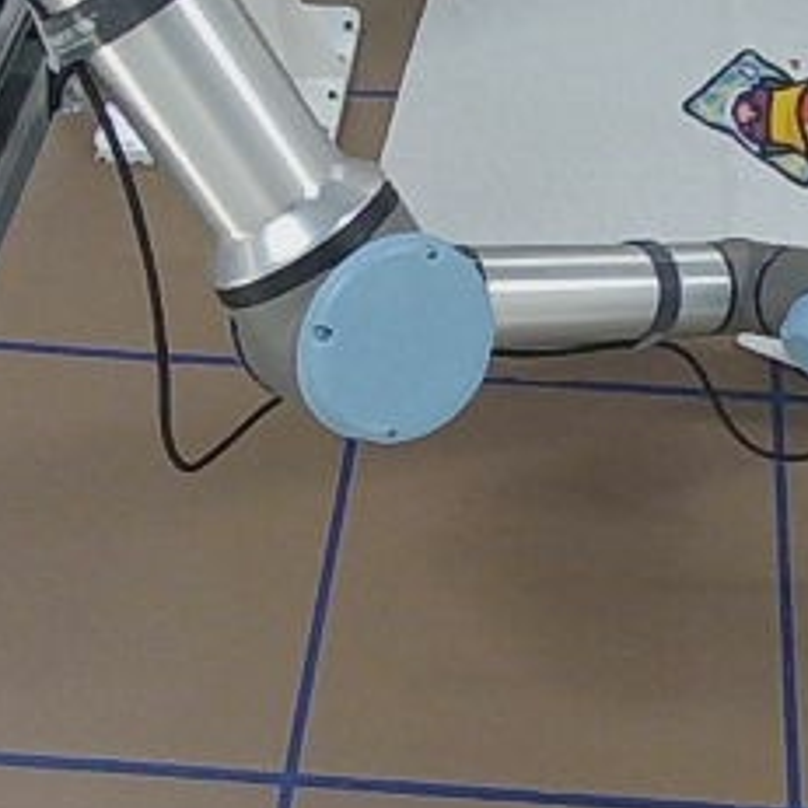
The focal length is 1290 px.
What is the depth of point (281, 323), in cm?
68.9
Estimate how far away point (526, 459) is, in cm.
119.5
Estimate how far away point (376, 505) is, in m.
1.17
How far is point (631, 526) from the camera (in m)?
1.15
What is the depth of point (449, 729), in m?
1.05
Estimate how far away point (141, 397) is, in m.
1.24
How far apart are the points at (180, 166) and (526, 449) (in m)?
0.58
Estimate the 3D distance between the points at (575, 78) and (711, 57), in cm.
16.4
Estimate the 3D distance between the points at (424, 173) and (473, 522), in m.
0.44
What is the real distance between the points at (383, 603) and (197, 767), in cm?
20.0
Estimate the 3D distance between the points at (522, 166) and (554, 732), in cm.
64.3
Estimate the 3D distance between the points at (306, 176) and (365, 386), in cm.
11.4
